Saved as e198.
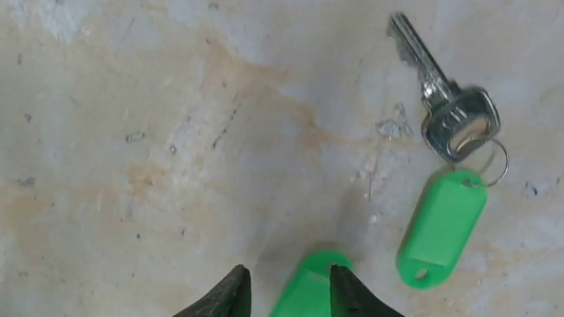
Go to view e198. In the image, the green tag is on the right.
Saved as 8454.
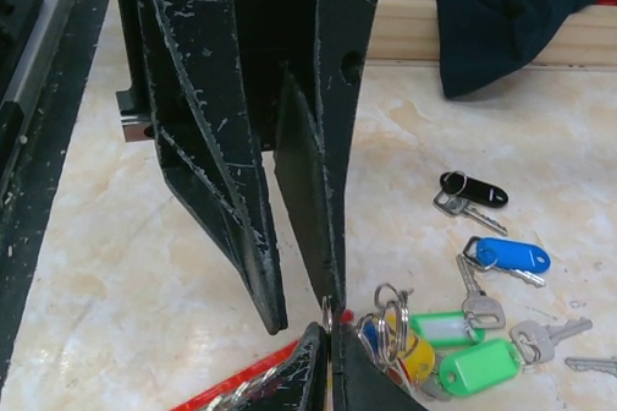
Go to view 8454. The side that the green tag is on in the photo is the right.
